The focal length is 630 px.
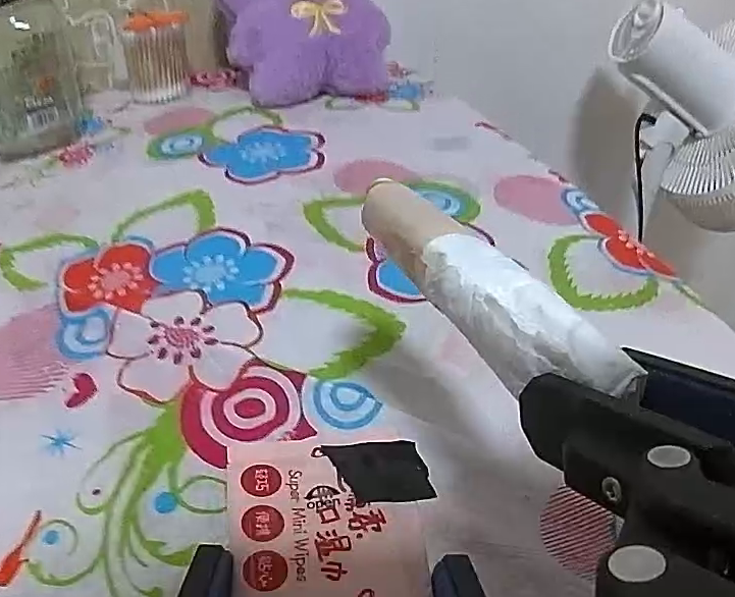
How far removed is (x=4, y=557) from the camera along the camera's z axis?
0.565 feet

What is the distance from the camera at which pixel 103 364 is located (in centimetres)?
24.9

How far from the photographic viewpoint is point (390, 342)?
261mm

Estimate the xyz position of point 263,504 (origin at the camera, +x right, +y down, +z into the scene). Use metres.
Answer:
(-0.021, 0.042, 0.121)

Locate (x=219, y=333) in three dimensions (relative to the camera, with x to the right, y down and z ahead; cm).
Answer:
(-6.3, 1.4, 26.4)

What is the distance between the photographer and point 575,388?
0.389ft

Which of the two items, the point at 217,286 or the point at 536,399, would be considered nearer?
the point at 536,399

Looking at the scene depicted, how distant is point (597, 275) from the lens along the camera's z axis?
1.011 feet

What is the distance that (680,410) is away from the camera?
11.4cm

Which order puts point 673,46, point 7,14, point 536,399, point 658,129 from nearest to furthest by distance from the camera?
point 536,399 → point 7,14 → point 673,46 → point 658,129

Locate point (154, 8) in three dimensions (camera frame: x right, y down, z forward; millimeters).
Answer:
(-197, -289, 540)

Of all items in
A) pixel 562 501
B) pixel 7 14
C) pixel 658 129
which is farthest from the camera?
pixel 658 129

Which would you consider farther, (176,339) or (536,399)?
(176,339)

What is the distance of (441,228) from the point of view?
15.9 cm

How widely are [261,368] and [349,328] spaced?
0.142 ft

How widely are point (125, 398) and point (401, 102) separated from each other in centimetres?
35.7

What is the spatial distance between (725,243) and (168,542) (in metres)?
1.163

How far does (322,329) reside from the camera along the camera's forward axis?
0.266 metres

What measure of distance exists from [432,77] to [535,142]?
0.184 metres

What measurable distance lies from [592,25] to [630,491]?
77.6 cm

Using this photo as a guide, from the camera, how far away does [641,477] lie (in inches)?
3.28

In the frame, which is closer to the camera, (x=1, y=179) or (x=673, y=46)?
(x=1, y=179)

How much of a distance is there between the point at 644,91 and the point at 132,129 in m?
0.536
